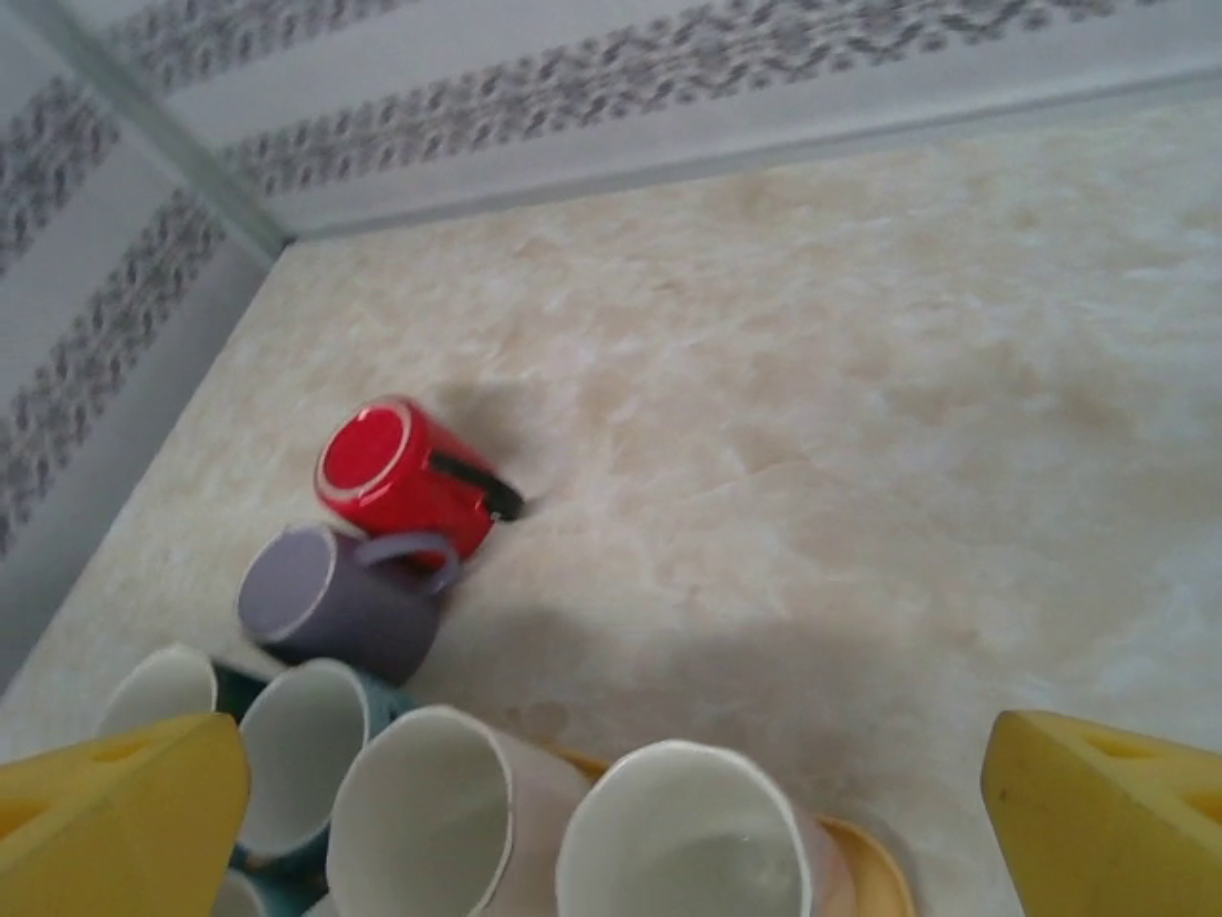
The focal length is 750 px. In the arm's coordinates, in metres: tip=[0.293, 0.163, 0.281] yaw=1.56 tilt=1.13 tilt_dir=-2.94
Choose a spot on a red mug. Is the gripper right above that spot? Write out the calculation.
Red mug: at (398, 474)
Spot straight below the gripper: below the image
Error right in the image: about -0.214 m
Error up in the image: about 0.224 m
Image right, in the arm's axes = (cos(yaw), sin(yaw)) = (cos(1.56), sin(1.56)) = (0.011, 1.000)
Image up, in the arm's axes = (-sin(yaw), cos(yaw)) = (-1.000, 0.011)
Move = error right * image right + error up * image up = -0.214 * (0.011, 1.000) + 0.224 * (-1.000, 0.011) = (-0.226, -0.212) m
Goal = tip + move = (0.293, 0.163) + (-0.226, -0.212) = (0.067, -0.049) m
Length of the move = sqrt((-0.226)^2 + (-0.212)^2) = 0.310 m
Lined up (within 0.02 m)? 0.310 >= 0.02, so no
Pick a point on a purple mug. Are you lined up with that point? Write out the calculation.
Purple mug: at (335, 602)
Spot straight below the gripper: below the image
Error right in the image: about -0.247 m
Error up in the image: about 0.153 m
Image right, in the arm's axes = (cos(yaw), sin(yaw)) = (cos(1.56), sin(1.56)) = (0.011, 1.000)
Image up, in the arm's axes = (-sin(yaw), cos(yaw)) = (-1.000, 0.011)
Move = error right * image right + error up * image up = -0.247 * (0.011, 1.000) + 0.153 * (-1.000, 0.011) = (-0.156, -0.245) m
Goal = tip + move = (0.293, 0.163) + (-0.156, -0.245) = (0.137, -0.082) m
Length of the move = sqrt((-0.156)^2 + (-0.245)^2) = 0.290 m
Lined up (within 0.02 m)? 0.290 >= 0.02, so no
